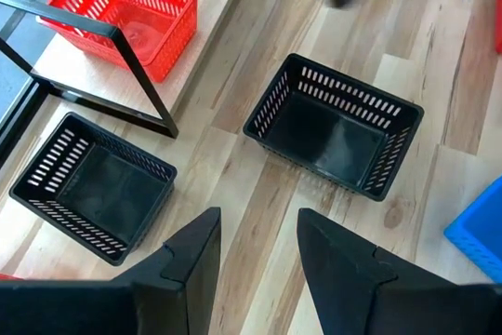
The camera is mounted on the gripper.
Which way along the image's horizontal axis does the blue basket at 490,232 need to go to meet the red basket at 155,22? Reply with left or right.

Left.

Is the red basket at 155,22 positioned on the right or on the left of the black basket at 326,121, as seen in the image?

Left.

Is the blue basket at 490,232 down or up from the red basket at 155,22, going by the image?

Down.

